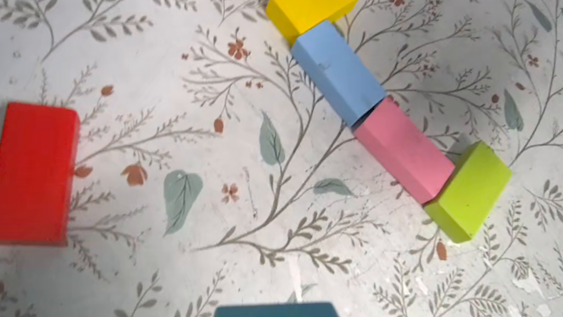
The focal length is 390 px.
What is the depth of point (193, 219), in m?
0.203
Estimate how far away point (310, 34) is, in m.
0.244
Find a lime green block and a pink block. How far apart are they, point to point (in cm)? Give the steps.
Lime green block: pixel (460, 208), depth ≈ 23.7 cm
Pink block: pixel (387, 133), depth ≈ 23.8 cm
Gap in the image plane ≈ 6.1 cm
Depth gap = 23.8 − 23.7 = 0.1 cm
Distance = √(gap in the image plane² + depth gap²) = √(6.1² + 0.1²) = 6.1 cm
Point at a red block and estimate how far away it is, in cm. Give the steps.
Pixel: (31, 182)
Edges: (23, 244), (39, 105)
Apparent span = √((39 − 23)² + (244 − 105)²) = 140 px
True span ≈ 6.1 cm
Distance from the camera = focal length × true span / apparent span = 390 × 6.1 / 140 = 17.0 cm
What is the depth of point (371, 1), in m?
0.289
